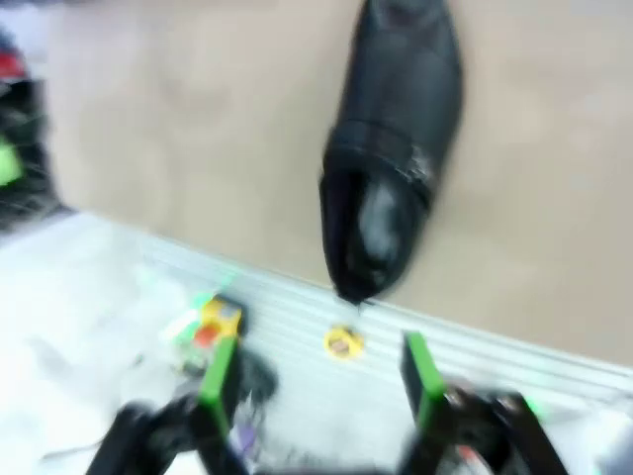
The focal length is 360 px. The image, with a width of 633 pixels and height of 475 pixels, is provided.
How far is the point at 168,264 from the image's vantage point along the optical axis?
729mm

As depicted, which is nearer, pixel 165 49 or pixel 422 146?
pixel 422 146

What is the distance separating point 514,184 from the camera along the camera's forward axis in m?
0.26

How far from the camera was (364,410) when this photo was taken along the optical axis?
2.116ft

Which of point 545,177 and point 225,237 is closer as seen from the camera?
point 545,177

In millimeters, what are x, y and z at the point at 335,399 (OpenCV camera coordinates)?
(39, 306, 669)

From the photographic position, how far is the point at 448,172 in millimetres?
285

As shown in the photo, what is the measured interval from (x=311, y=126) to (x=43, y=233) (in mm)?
1716

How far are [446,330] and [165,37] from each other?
54.5cm

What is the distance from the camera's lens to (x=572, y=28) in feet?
0.62

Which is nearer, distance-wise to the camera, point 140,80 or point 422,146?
point 422,146

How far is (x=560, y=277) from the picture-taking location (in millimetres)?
272

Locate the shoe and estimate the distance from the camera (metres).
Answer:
(391, 148), 0.217 metres

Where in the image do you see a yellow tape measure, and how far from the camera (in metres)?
(341, 342), 0.571 metres

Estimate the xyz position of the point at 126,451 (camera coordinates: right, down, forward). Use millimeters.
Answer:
(-54, 59, 81)

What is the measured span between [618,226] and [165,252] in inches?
29.92

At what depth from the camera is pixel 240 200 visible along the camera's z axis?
1.290ft

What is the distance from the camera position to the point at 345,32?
0.27 metres

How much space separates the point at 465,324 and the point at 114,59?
0.55 metres
